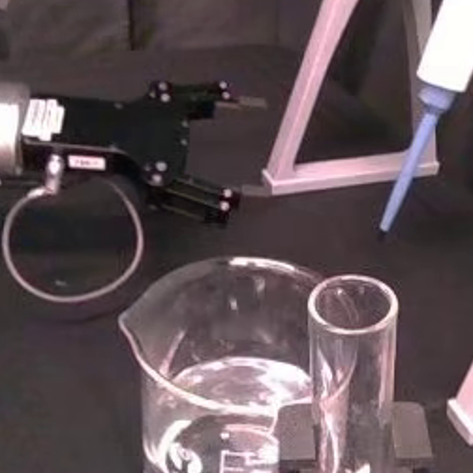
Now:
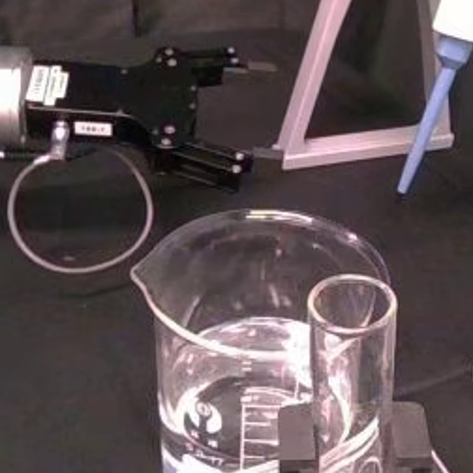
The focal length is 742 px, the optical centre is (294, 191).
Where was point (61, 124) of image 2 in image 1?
[55, 158]
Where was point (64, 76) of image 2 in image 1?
[60, 110]
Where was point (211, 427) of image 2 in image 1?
[191, 470]
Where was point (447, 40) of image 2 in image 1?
[430, 88]
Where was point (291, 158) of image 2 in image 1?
[280, 184]
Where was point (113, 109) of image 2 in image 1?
[106, 145]
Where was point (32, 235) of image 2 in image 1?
[25, 259]
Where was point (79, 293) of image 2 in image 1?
[69, 319]
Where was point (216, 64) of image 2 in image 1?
[208, 98]
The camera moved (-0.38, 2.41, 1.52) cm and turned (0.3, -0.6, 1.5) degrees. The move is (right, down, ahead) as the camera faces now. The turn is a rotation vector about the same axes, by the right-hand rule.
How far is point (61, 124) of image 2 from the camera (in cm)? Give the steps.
In image 1: (55, 158)
Lens distortion: small
Corrected for the turn = (55, 158) rotated by (-0.3, 0.6, -1.5) degrees = (63, 168)
Shift in y = 168 - 124 = 44 px
Pixels from centre = 168 - 191 = -23 px
Depth = (focal length * move down - pixels from centre * move ahead) / shift = (742 * 2.41 - (-23) * 1.52) / 44 = (1788.22 - (-34.96)) / 44 = 1823.18 / 44 = 41.4 cm
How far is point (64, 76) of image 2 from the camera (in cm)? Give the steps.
In image 1: (60, 110)
Lens distortion: small
Corrected for the turn = (60, 110) rotated by (-0.3, 0.6, -1.5) degrees = (67, 120)
Shift in y = 120 - 76 = 44 px
Pixels from centre = 120 - 191 = -71 px
Depth = (focal length * move down - pixels from centre * move ahead) / shift = (742 * 2.41 - (-71) * 1.52) / 44 = (1788.22 - (-107.92)) / 44 = 1896.14 / 44 = 43.1 cm
